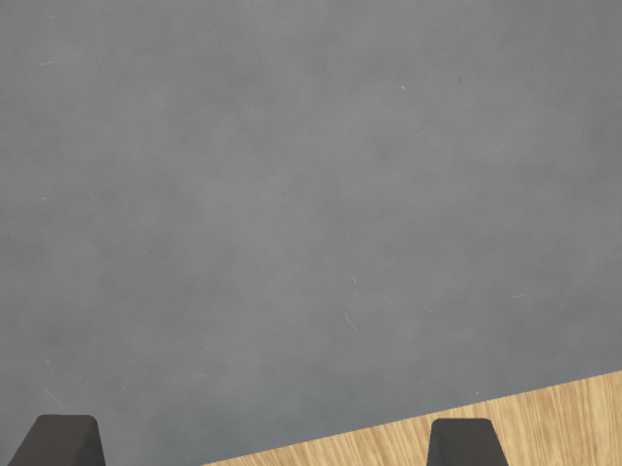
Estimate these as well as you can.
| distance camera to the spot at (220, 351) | 27.9 cm |
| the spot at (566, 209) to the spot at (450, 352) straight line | 8.9 cm |
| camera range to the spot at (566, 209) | 24.4 cm |
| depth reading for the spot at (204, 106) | 22.8 cm |
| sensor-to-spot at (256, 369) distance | 28.3 cm |
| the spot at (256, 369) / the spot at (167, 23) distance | 16.8 cm |
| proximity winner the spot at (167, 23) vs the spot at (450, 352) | The spot at (167, 23) |
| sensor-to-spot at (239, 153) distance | 23.6 cm |
